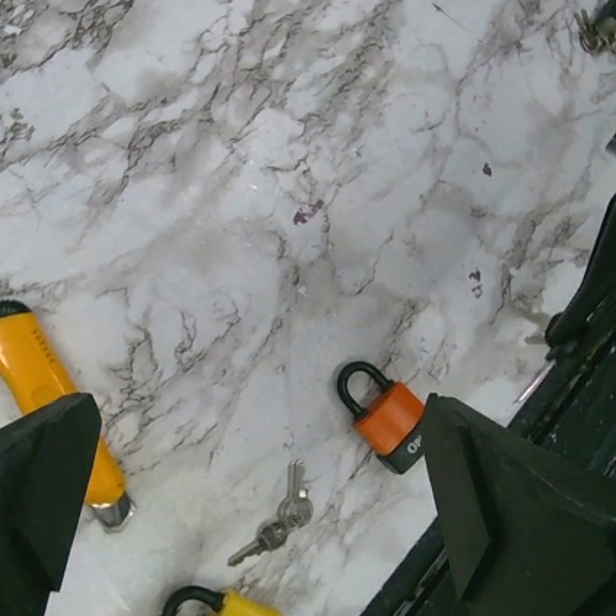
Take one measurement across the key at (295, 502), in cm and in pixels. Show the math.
Physical span ≈ 4.1 cm
Edge pixels: (295, 460), (295, 527)
Apparent span = 527 - 460 = 67 px
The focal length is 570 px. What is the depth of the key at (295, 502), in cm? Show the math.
Distance from the camera = focal length × physical span / apparent span = 570 × 4.1 / 67 = 34.9 cm
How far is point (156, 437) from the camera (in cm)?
33.4
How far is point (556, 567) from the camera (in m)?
0.080
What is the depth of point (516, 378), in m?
0.414
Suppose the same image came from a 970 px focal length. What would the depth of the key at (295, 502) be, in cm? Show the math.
Distance from the camera = focal length × physical span / apparent span = 970 × 4.1 / 67 = 59.4 cm
